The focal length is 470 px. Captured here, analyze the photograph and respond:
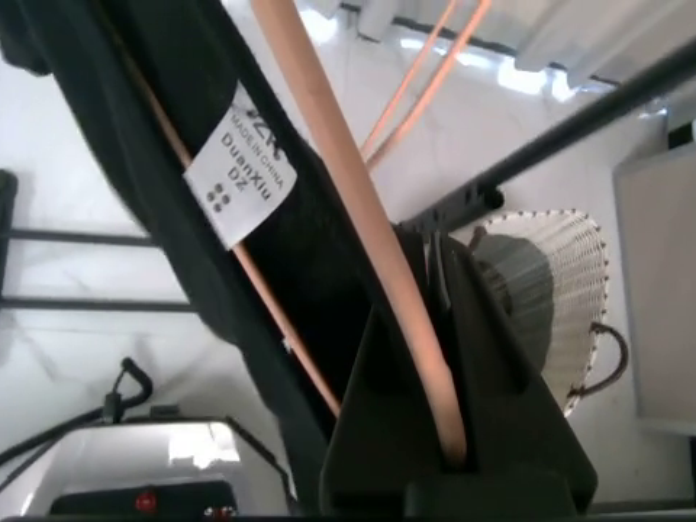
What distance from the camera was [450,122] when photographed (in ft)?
4.34

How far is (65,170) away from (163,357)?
0.46 meters

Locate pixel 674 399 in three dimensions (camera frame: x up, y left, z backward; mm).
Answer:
(-385, -907, -1230)

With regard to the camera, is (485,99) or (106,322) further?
(485,99)

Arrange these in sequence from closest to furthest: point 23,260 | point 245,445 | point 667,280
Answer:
point 245,445 < point 23,260 < point 667,280

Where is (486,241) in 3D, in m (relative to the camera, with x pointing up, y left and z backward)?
(0.042, -0.295, -0.984)

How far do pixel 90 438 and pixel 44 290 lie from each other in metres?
0.38

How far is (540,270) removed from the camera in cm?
101.1

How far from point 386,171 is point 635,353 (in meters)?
0.92

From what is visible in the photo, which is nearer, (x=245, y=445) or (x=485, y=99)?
(x=245, y=445)

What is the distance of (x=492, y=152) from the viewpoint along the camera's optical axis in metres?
1.34

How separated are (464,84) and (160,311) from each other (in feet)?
3.35

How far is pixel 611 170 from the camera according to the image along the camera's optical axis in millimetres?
1462

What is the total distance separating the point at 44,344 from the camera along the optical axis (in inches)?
39.39

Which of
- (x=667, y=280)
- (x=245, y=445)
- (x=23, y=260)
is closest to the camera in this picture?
(x=245, y=445)

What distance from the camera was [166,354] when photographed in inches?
41.47

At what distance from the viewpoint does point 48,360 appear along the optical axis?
39.28 inches

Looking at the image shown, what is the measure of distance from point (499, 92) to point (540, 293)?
693 millimetres

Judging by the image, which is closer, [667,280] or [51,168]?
[51,168]

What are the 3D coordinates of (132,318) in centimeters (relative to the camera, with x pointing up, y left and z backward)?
(-12.3, 46.1, -104.9)

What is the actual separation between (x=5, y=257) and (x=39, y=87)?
37.8 cm

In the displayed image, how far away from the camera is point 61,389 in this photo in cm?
99.6

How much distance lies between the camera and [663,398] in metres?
1.26
